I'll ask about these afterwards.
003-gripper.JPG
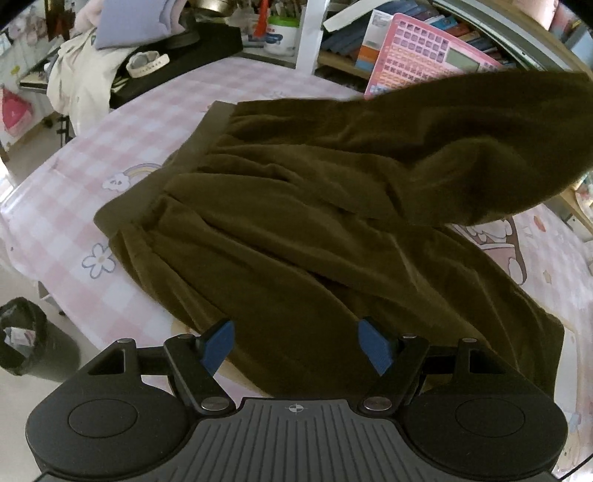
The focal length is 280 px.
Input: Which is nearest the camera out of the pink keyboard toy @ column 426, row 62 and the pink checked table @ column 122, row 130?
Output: pink checked table
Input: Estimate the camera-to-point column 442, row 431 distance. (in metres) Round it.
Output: 0.05
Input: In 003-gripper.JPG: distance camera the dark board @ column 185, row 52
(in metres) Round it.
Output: 0.42
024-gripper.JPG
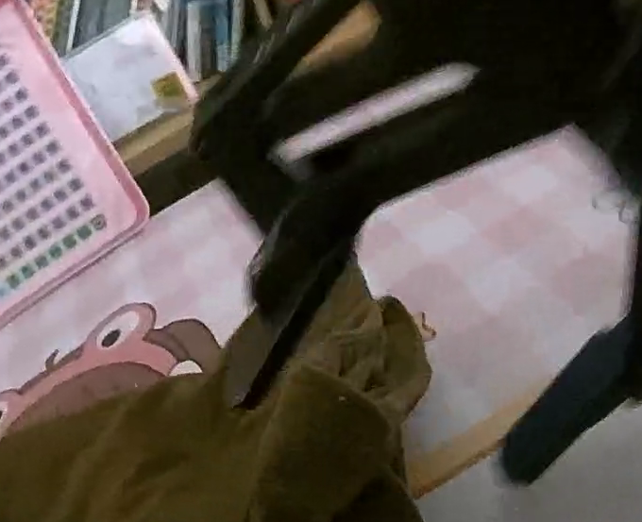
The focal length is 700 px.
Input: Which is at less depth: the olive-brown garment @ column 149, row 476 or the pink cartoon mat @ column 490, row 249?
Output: olive-brown garment
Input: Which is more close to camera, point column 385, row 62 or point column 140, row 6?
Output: point column 385, row 62
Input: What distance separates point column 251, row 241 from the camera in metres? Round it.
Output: 0.40
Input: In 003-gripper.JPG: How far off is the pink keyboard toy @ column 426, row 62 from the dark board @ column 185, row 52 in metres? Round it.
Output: 0.47
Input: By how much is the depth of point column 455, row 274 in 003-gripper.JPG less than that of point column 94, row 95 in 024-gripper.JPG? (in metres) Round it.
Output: 0.26
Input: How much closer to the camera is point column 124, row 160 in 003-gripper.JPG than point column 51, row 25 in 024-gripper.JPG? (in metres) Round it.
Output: 0.22
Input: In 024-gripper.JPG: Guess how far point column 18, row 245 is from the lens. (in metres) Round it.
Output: 0.47
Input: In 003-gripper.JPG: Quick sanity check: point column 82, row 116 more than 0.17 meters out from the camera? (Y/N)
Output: Y.
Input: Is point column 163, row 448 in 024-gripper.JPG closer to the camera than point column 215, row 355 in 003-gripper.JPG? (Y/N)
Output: N.
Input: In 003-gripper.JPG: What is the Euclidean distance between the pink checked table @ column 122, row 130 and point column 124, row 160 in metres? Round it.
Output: 0.08
